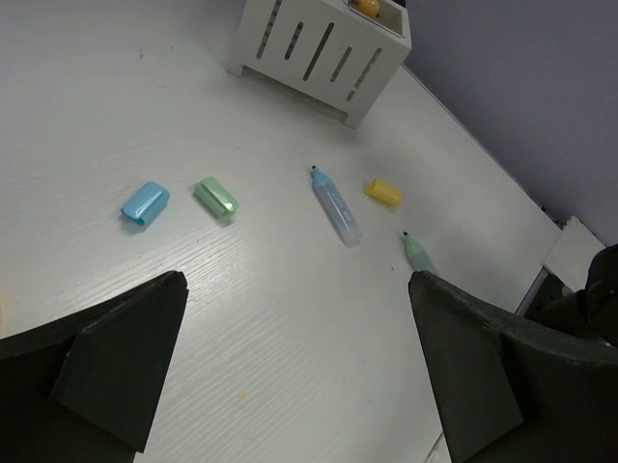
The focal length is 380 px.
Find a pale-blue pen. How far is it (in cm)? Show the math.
Location: (337, 204)
Edge pixels: (312, 167), (356, 245)
Size in the image = √((356 - 312)² + (245 - 167)²) = 90 px
Real size ≈ 10.3 cm
Depth = focal length · real size / size in the image = 380 · 10.3 / 90 = 43.5 cm
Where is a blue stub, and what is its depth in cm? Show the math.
Location: (146, 203)
Edge pixels: (135, 194), (158, 214)
Size in the image = √((158 - 135)² + (214 - 194)²) = 30 px
Real size ≈ 2.5 cm
Depth = focal length · real size / size in the image = 380 · 2.5 / 30 = 31.7 cm
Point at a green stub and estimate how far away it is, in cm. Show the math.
Location: (216, 198)
Edge pixels: (200, 182), (232, 214)
Size in the image = √((232 - 200)² + (214 - 182)²) = 45 px
Real size ≈ 4.3 cm
Depth = focal length · real size / size in the image = 380 · 4.3 / 45 = 36.3 cm
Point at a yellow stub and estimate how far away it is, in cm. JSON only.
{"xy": [382, 192], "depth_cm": 45.4}
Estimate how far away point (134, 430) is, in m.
0.109
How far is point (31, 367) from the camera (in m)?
0.070
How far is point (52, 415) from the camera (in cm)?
7.5
